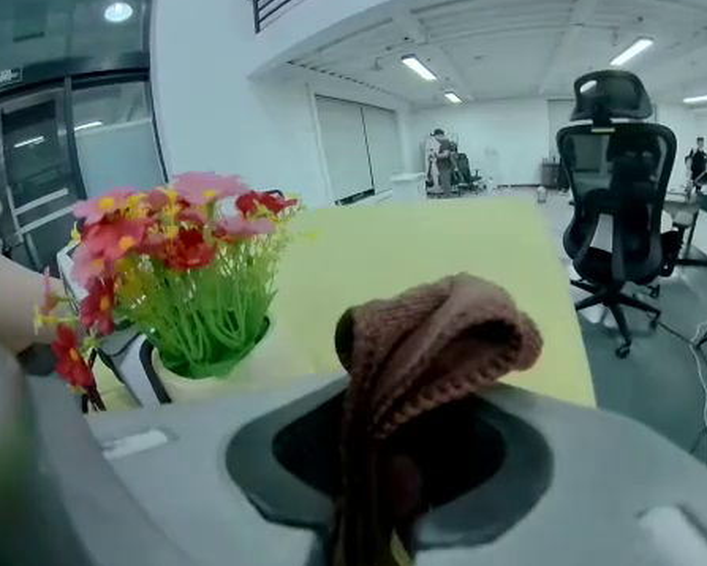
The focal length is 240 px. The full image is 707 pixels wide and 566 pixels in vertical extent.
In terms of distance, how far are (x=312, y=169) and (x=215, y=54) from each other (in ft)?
6.918

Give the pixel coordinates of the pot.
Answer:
(195, 356)

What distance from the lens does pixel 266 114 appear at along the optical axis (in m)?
2.717

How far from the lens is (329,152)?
3.967m

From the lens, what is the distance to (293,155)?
10.597ft

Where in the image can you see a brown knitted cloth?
(431,350)

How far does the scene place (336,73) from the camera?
10.527 ft

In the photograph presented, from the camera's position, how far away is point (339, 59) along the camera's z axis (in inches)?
104.82

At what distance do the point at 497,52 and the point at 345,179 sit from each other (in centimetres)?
355.7

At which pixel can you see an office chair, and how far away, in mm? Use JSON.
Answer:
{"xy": [612, 198], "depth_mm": 559}

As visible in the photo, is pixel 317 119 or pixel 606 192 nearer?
pixel 606 192

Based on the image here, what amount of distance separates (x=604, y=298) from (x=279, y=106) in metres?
4.034

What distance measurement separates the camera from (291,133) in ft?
10.210

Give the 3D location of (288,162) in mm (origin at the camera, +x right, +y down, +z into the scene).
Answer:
(-987, -1716, 3192)

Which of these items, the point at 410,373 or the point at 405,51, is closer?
the point at 410,373

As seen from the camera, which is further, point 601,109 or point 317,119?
point 317,119

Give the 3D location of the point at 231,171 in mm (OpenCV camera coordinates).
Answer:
(-1497, -1276, 2579)

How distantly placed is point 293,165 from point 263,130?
0.670 metres

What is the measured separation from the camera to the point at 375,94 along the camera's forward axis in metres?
4.340

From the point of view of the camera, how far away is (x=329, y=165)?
4028 millimetres
